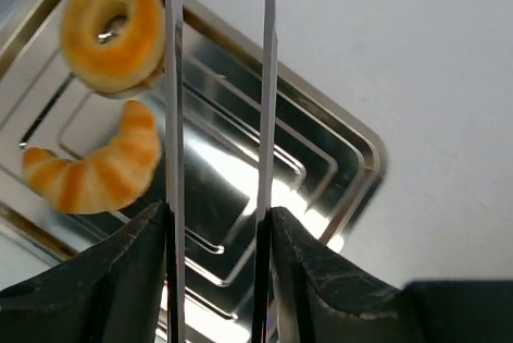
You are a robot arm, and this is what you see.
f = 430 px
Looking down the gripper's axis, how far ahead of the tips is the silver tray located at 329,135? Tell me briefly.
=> Around 0.194 m to go.
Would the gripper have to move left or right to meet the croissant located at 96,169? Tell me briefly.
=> Left for the croissant located at 96,169.
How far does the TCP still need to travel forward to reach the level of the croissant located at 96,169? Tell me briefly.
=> Close to 0.128 m.
